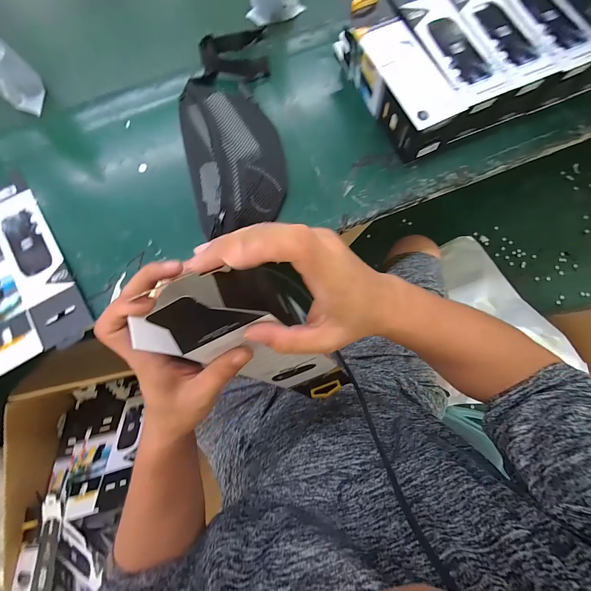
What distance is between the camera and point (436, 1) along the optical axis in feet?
1.43

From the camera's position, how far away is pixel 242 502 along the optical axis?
0.962 feet

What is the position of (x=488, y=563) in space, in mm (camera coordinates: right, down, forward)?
(127, 176, 188)

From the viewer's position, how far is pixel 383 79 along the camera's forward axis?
41.5cm

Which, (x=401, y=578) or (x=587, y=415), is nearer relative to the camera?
(x=401, y=578)

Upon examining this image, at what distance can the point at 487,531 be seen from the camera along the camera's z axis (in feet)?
0.66

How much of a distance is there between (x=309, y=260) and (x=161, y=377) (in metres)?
0.15

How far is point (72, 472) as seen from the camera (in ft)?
2.22

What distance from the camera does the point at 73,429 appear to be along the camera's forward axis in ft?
2.78

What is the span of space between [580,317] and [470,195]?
2.234 ft

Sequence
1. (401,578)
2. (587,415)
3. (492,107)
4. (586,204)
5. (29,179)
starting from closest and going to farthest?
(401,578) → (587,415) → (492,107) → (29,179) → (586,204)

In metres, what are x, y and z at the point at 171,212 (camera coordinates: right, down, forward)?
(-0.202, -0.136, 0.464)

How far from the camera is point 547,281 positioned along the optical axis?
118.3cm

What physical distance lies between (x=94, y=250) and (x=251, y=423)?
1.276 ft

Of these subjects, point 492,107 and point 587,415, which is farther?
point 492,107

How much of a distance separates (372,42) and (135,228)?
466mm

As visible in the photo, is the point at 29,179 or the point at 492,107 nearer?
the point at 492,107

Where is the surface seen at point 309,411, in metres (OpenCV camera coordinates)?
(0.021, 0.175, 0.429)

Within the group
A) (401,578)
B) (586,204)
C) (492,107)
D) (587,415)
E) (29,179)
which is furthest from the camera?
(586,204)

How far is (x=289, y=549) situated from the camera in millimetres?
233

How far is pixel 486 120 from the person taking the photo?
441 millimetres

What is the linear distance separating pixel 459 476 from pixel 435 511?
3.5cm

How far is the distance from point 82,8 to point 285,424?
1.68 metres
